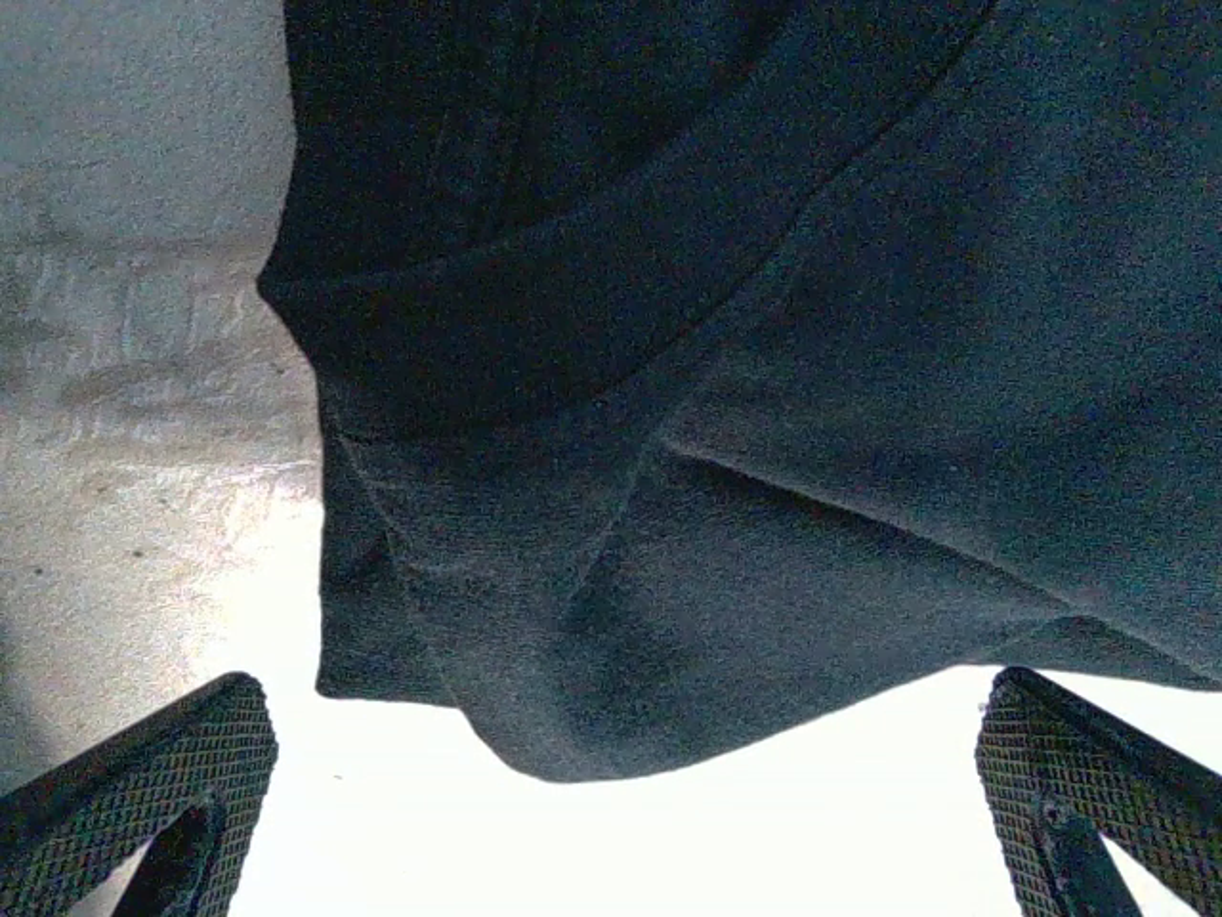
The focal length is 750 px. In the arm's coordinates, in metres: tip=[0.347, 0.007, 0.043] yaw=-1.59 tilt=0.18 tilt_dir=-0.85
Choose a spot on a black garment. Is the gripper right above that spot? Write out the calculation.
Black garment: pixel (760, 348)
Spot straight below the gripper: (603, 610)
Error right in the image ≈ 0.025 m
Error up in the image ≈ 0.039 m
Image right, in the arm's axes = (cos(yaw), sin(yaw)) = (cos(-1.59), sin(-1.59)) = (-0.019, -1.000)
Image up, in the arm's axes = (-sin(yaw), cos(yaw)) = (1.000, -0.019)
Move = error right × image right + error up × image up = 0.025 × (-0.019, -1.000) + 0.039 × (1.000, -0.019) = (0.039, -0.026) m
Goal = tip + move = (0.347, 0.007) + (0.039, -0.026) = (0.386, -0.019) m
Distance to move = √(0.039² + (-0.026)²) = 0.047 m
Lined up (within 0.02 m)? 0.047 ≥ 0.02, so no
